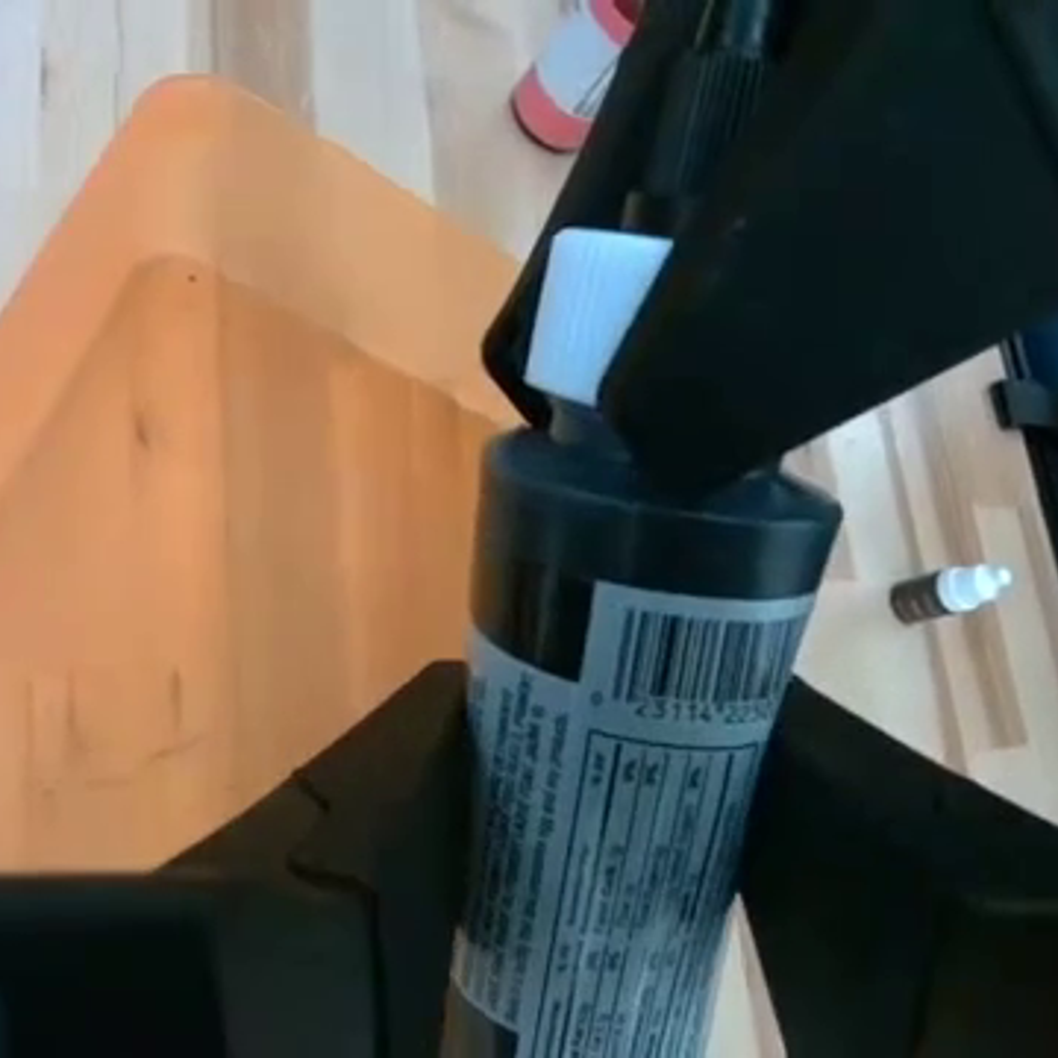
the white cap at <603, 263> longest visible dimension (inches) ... 0.5
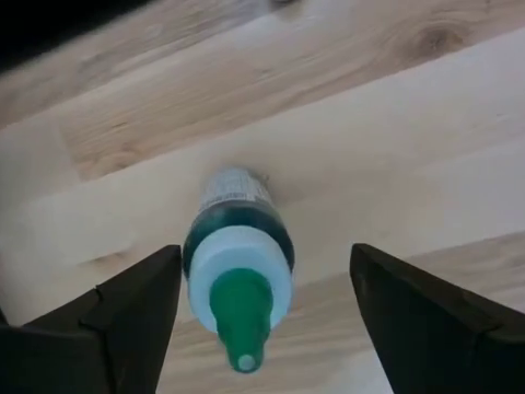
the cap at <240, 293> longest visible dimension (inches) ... 1.1
